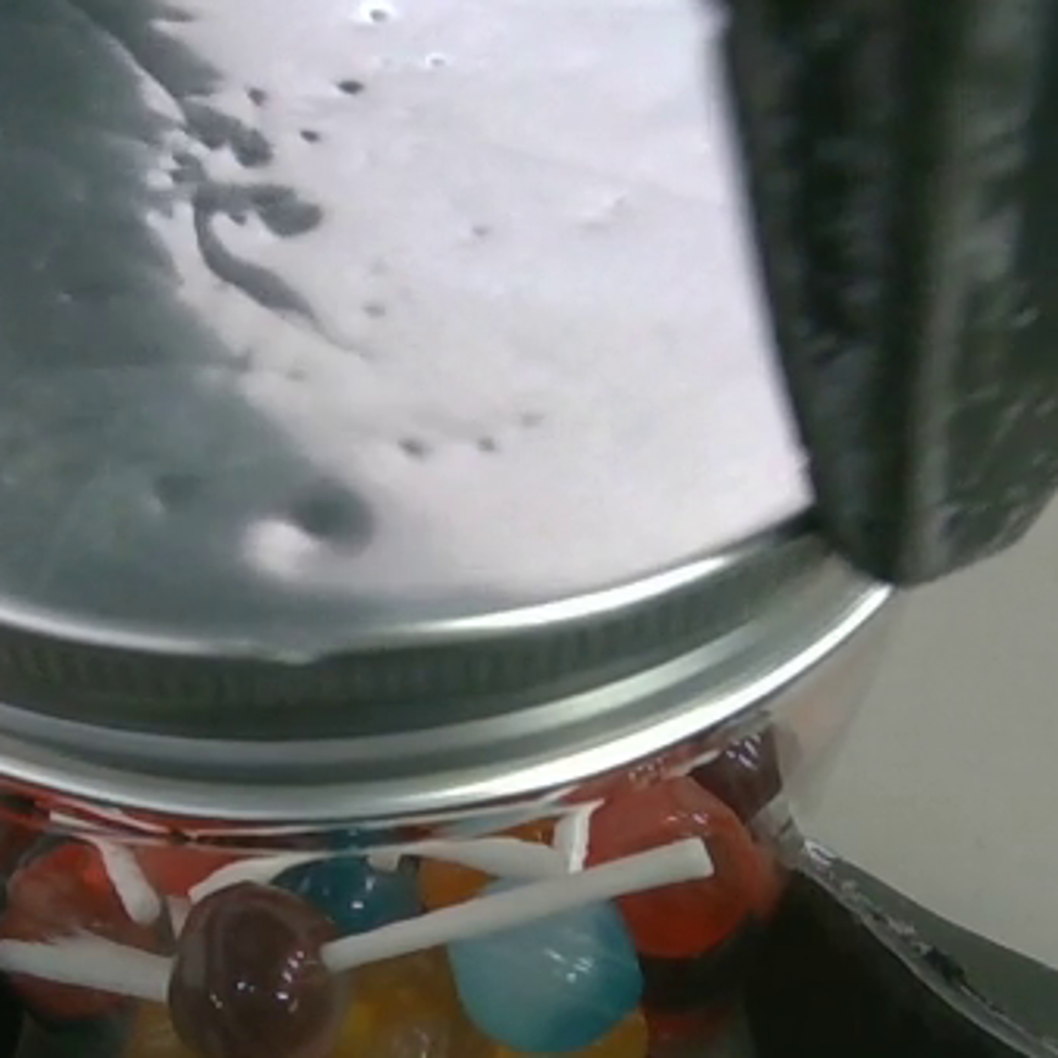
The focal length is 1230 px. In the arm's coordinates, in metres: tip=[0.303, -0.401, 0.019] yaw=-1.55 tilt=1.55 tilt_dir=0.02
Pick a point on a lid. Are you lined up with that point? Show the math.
Lid: pixel (183, 342)
Going straight down, the gripper lands at: (383, 854)
Offset right in the picture ≈ -0.004 m
Offset up in the picture ≈ -0.026 m (measured parallel to the ground, though from here the point appears above the landing spot)
Picture right, in the arm's axes = (cos(yaw), sin(yaw)) = (cos(-1.55), sin(-1.55)) = (0.021, -1.000)
Picture up, in the arm's axes = (-sin(yaw), cos(yaw)) = (1.000, 0.021)
Move = offset right * picture right + offset up * picture up = -0.004 * (0.021, -1.000) + (-0.026) * (1.000, 0.021) = (-0.026, 0.003) m
Goal = tip + move = (0.303, -0.401) + (-0.026, 0.003) = (0.277, -0.398) m
Length of the move = sqrt((-0.026)^2 + 0.003^2) = 0.026 m
Lined up (within 0.02 m)? 0.026 >= 0.02, so no
